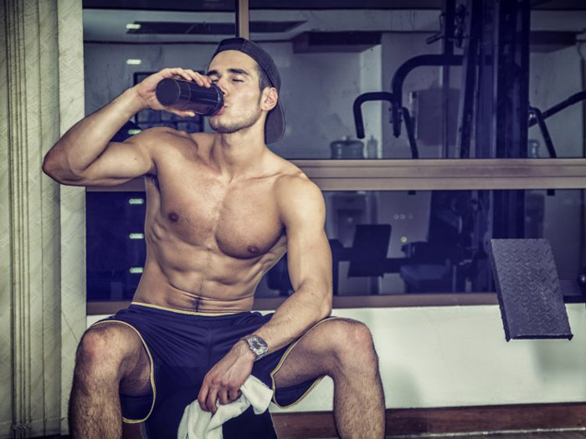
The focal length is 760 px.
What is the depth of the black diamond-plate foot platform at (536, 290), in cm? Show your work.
Edge pixels: (519, 239), (539, 339)
Real size ≈ 30.3 cm
Size in the image = √((539 − 519)² + (339 − 239)²) = 102 px
Depth = focal length × real size / size in the image = 760 × 30.3 / 102 = 225.8 cm
